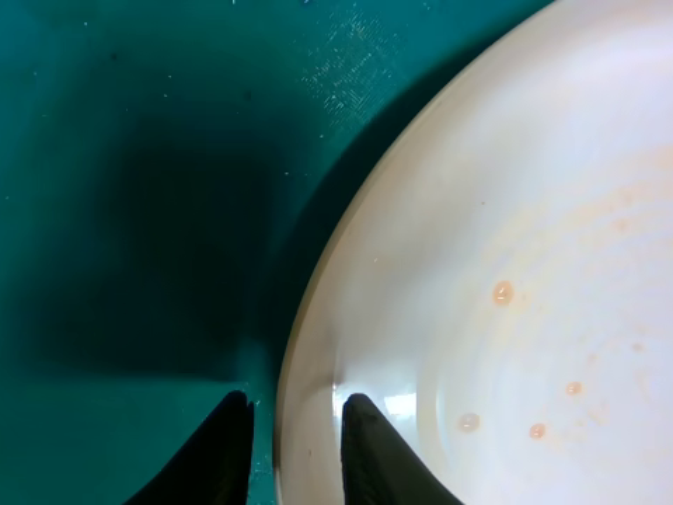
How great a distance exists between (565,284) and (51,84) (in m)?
0.123

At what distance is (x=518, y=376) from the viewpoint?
0.121 meters

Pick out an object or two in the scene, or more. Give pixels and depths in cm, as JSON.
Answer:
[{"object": "turquoise tray", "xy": [14, 211], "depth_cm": 8.7}, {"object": "smeared white plate", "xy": [548, 253], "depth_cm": 11.3}]

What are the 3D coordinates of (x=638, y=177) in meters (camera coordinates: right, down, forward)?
(0.072, -0.018, 0.114)

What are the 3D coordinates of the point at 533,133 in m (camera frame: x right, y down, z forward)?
(0.044, -0.026, 0.105)

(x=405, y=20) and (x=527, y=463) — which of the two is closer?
(x=405, y=20)

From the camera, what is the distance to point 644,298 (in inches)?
4.87

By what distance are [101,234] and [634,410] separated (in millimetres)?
146

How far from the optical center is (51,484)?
4.02 inches

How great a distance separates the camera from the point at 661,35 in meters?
0.106

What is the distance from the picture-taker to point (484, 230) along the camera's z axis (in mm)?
107

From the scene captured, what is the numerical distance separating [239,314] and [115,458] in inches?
1.85

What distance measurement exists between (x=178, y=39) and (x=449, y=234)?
7.0cm

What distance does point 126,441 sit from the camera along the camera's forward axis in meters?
0.104

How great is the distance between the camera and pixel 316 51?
0.301 ft

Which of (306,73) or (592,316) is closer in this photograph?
(306,73)

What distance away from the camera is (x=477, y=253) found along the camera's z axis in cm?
10.8

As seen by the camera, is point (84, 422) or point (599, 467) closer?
point (84, 422)
